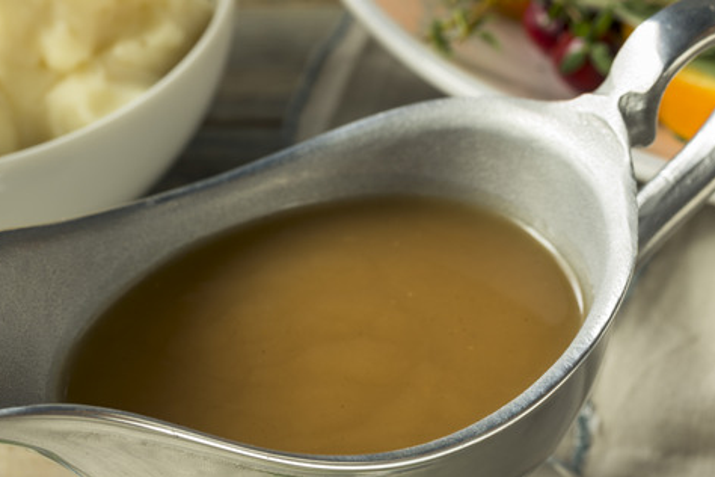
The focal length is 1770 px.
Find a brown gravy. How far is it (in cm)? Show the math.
Location: (335, 329)
Edges: (73, 361), (575, 298)
Size in the image = √((575 − 73)² + (361 − 298)²) = 506 px
Actual size ≈ 10.3 cm
Depth = focal length × actual size / size in the image = 1770 × 10.3 / 506 = 36.0 cm
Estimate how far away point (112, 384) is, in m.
0.350
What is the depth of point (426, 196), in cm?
38.9
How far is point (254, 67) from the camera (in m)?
0.548
